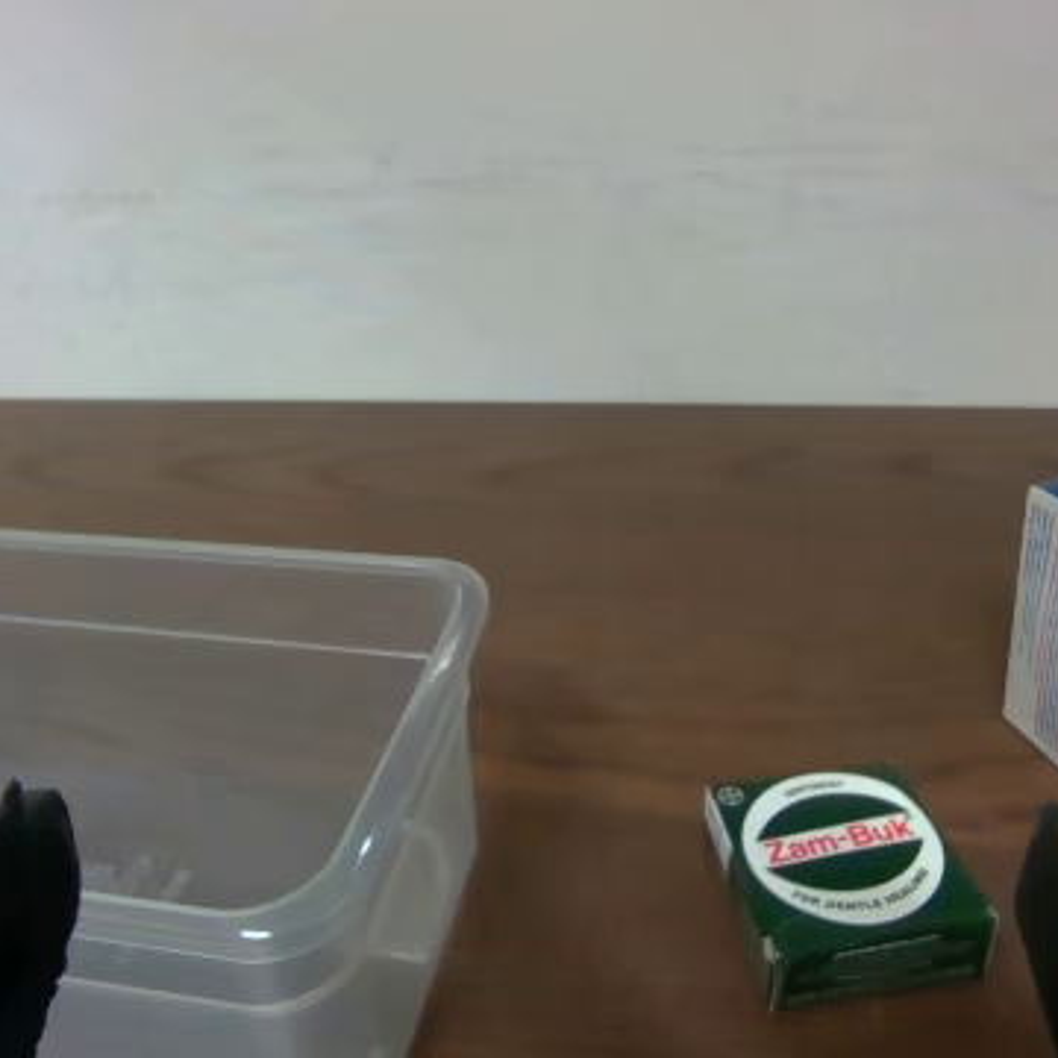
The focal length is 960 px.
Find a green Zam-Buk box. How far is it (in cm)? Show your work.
Location: (865, 912)
Edges: (735, 899), (958, 862)
Apparent size = √((958 − 735)² + (899 − 862)²) = 226 px
Actual size ≈ 6.4 cm
Depth = focal length × actual size ÷ apparent size = 960 × 6.4 ÷ 226 = 27.2 cm
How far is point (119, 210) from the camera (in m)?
0.606
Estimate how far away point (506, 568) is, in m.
0.461
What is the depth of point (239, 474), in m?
0.566
